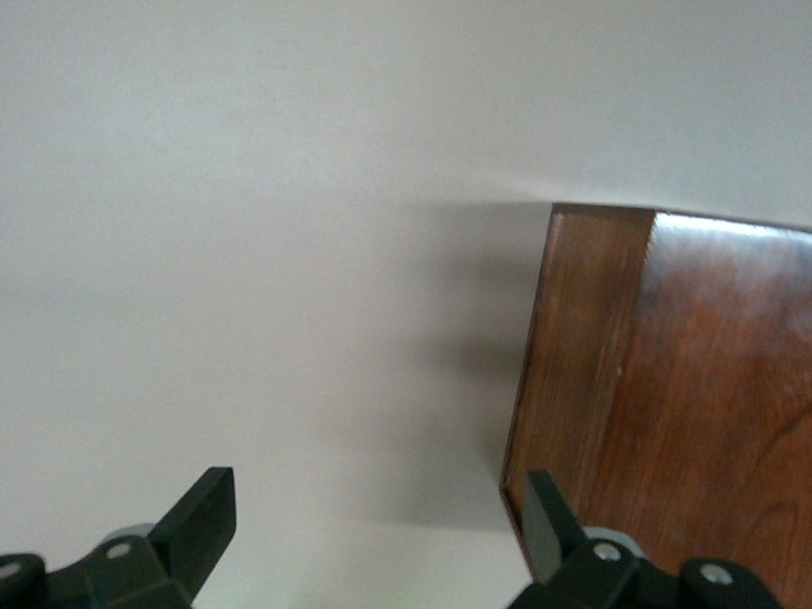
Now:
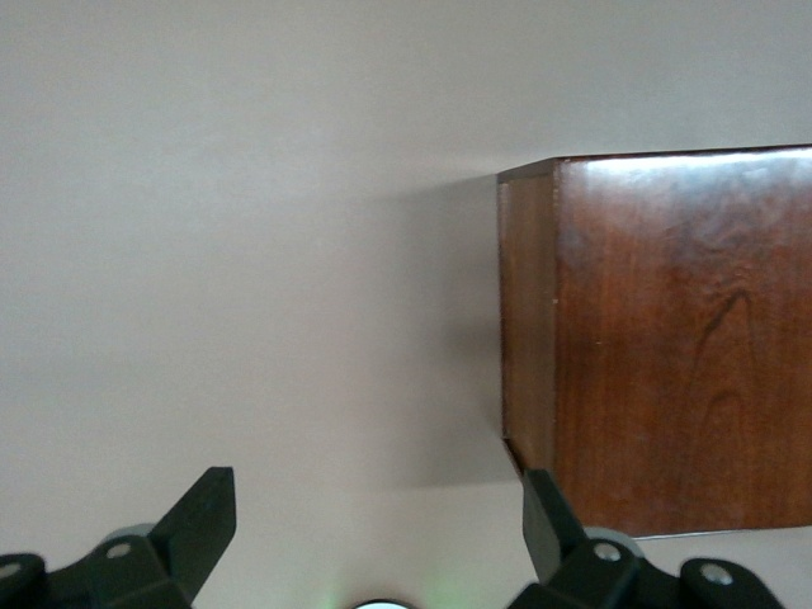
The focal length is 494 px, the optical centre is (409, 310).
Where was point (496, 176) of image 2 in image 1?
[552, 206]
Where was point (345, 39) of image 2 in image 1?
[417, 19]
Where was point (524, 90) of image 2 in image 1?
[601, 116]
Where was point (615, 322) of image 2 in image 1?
[680, 406]
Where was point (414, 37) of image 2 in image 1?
[493, 32]
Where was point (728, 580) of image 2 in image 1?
on the gripper
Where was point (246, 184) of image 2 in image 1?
[273, 159]
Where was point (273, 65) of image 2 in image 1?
[329, 31]
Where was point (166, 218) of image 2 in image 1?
[174, 181]
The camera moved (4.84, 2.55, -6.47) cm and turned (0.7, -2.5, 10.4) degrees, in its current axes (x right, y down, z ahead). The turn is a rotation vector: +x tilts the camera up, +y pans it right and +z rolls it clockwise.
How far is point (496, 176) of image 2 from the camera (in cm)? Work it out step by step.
Match in image 1: (552, 206)
Lens distortion: small
With the camera's turn undone = (552, 206) rotated by (-0.7, 2.5, -10.4) degrees = (554, 185)
Disparity in x = 554 - 496 = 58 px
Pixels from centre = 554 - 409 = 145 px
Depth = (focal length × move right - pixels from centre × move ahead) / disparity = (494 × 4.84 - 145 × (-6.47)) / 58 = (2390.96 - (-938.15)) / 58 = 3329.11 / 58 = 57.4 cm
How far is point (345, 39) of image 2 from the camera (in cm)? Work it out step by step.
Match in image 1: (417, 19)
Lens distortion: small
With the camera's turn undone = (417, 19) rotated by (-0.7, 2.5, -10.4) degrees = (387, 29)
Disparity in x = 387 - 345 = 42 px
Pixels from centre = 387 - 409 = -22 px
Depth = (focal length × move right - pixels from centre × move ahead) / disparity = (494 × 4.84 - (-22) × (-6.47)) / 42 = (2390.96 - 142.34) / 42 = 2248.62 / 42 = 53.5 cm
